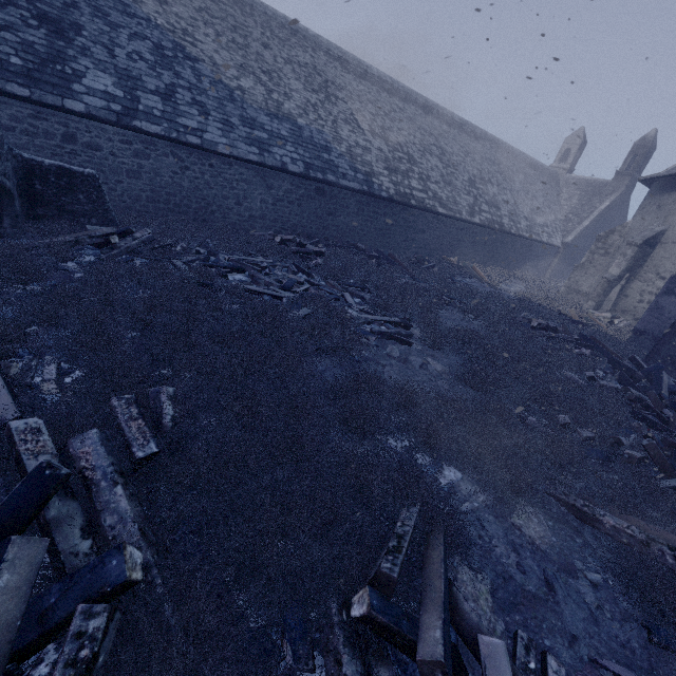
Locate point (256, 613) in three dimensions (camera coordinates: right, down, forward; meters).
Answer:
(-0.57, 1.92, 2.35)

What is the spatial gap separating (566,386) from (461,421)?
3.90 meters

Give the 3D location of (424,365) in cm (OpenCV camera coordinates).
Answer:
(183, 59, 718)

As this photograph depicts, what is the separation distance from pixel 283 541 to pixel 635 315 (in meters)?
20.9

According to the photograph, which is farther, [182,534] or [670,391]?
[670,391]

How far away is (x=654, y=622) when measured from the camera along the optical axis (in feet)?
10.6

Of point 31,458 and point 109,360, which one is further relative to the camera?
point 109,360

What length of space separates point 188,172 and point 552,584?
1354cm

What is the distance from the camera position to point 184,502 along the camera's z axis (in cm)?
295

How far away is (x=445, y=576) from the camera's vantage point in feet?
9.50

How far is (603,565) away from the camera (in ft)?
12.7

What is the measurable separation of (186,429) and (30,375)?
7.04 feet

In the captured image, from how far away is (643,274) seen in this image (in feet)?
54.3

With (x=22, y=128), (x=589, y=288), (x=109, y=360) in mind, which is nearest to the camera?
(x=109, y=360)

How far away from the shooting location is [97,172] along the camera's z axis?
1024 cm

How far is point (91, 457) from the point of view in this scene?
9.27ft

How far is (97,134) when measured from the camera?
32.2 feet

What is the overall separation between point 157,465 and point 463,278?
17.8 metres

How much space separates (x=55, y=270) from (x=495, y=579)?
816cm

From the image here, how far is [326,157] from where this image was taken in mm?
14492

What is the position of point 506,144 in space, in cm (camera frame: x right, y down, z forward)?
(1382, -1590, 2773)

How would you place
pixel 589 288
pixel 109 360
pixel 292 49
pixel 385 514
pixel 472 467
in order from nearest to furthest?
pixel 385 514, pixel 109 360, pixel 472 467, pixel 292 49, pixel 589 288

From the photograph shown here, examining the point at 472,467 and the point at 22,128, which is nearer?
the point at 472,467
